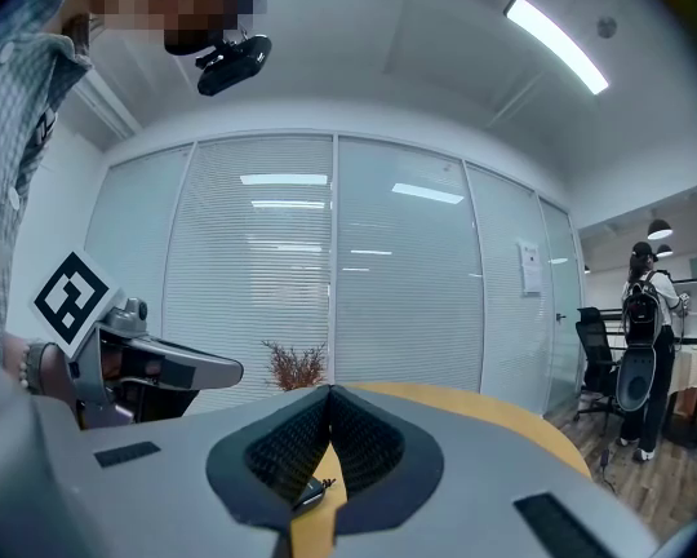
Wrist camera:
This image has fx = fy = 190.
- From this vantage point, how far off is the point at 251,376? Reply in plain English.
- The range from the camera to the point at 251,376 is 36.2 in.
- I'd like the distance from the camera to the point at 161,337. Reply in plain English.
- Seen from the camera, the point at 161,337 lies at a depth of 33.7 in.
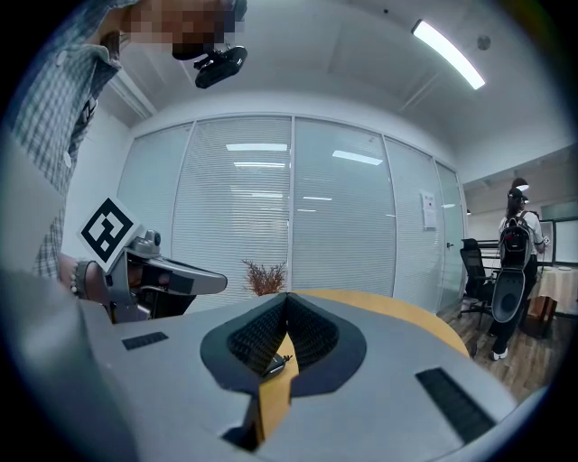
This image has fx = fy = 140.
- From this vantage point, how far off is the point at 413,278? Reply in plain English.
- The range from the camera to the point at 413,278 is 44.3 in.
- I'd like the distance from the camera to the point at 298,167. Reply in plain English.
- Seen from the camera, the point at 298,167 lies at a depth of 44.3 in.
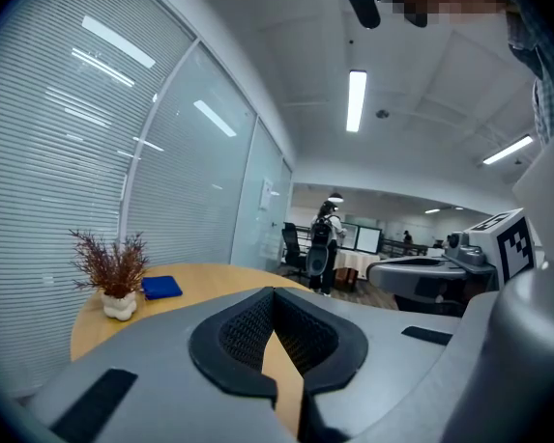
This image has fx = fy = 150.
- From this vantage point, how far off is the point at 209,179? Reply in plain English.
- The range from the camera to the point at 209,179 is 41.9 in.
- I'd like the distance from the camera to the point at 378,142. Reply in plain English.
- Seen from the camera, the point at 378,142 lies at a depth of 107.6 in.
